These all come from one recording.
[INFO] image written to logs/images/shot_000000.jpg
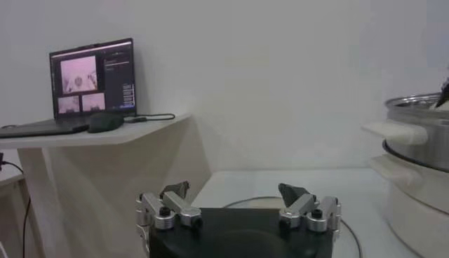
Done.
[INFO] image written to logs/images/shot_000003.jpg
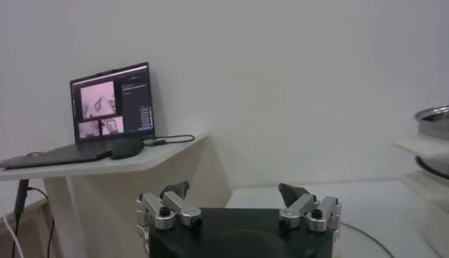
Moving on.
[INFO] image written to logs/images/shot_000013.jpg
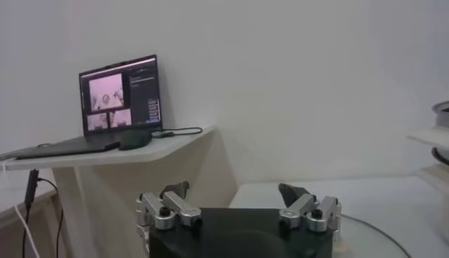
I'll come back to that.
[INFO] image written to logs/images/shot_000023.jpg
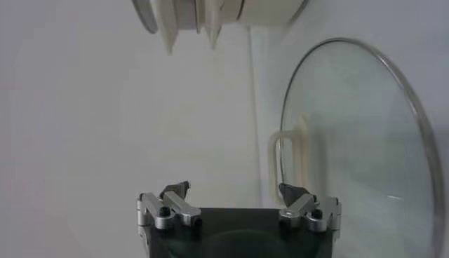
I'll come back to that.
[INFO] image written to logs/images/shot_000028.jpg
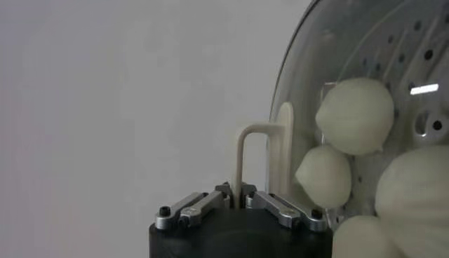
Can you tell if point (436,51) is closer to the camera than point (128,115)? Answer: Yes
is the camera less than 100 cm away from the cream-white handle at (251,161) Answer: Yes
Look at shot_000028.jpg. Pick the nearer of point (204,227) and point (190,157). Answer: Point (204,227)
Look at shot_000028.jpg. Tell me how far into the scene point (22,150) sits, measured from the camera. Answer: Approx. 47.7 cm
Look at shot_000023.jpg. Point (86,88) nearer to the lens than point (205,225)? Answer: No
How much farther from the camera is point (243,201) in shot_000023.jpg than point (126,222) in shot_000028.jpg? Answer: 10.1 cm
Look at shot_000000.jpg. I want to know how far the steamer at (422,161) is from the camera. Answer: Approx. 30.6 cm
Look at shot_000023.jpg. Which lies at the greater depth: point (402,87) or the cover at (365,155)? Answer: The cover at (365,155)
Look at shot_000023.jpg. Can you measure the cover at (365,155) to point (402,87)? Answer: Approx. 7.3 cm
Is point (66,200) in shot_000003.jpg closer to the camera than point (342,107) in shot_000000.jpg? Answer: No
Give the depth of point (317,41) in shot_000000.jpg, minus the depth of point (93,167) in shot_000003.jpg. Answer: 16.2 cm
